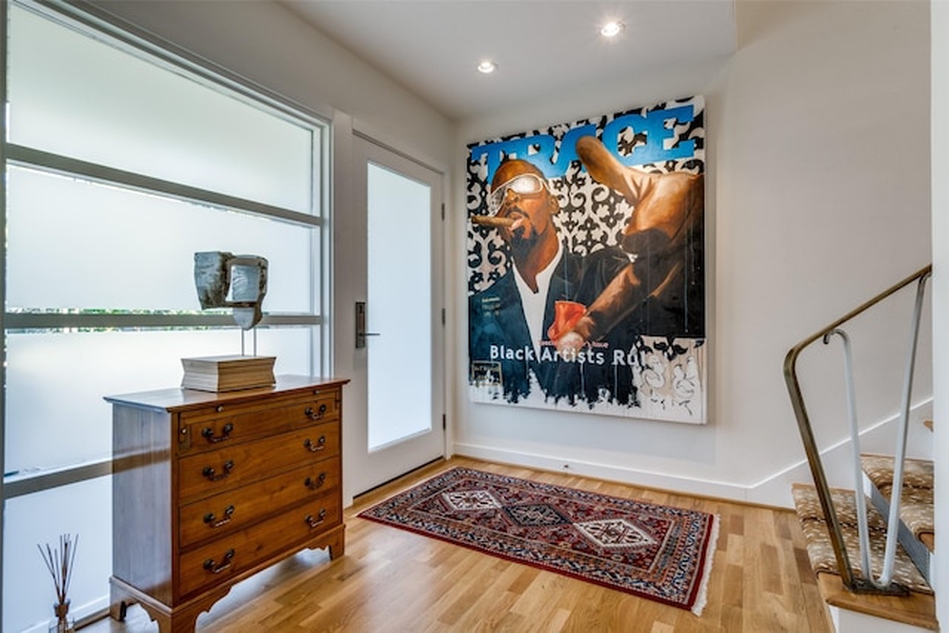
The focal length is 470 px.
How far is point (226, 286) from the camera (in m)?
1.910
